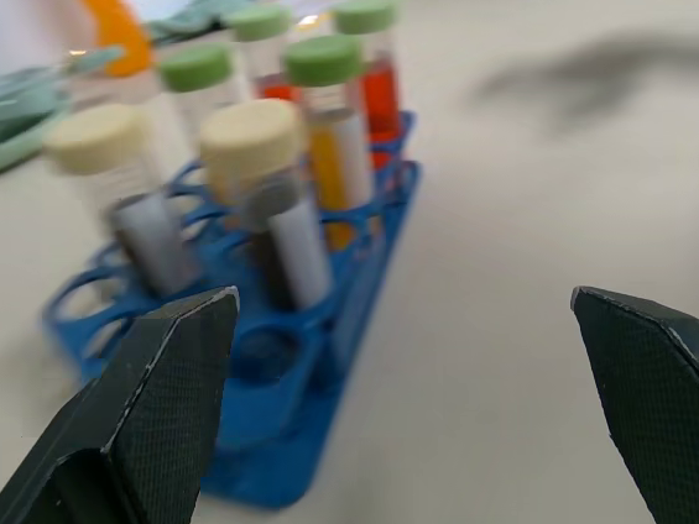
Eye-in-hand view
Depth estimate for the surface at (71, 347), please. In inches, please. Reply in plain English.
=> The distance between the lens and the surface at (71, 347) is 7.5 in.
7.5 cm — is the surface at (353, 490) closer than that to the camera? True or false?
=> false
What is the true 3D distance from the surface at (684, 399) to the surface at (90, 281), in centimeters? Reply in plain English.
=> Going straight from the surface at (684, 399) to the surface at (90, 281) covers 24.8 cm.
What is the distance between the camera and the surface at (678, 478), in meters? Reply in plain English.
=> The z-distance from the camera to the surface at (678, 478) is 0.068 m.
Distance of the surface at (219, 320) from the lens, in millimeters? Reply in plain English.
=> Relative to the camera, the surface at (219, 320) sits at a depth of 92 mm.
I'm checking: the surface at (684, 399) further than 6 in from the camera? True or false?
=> false
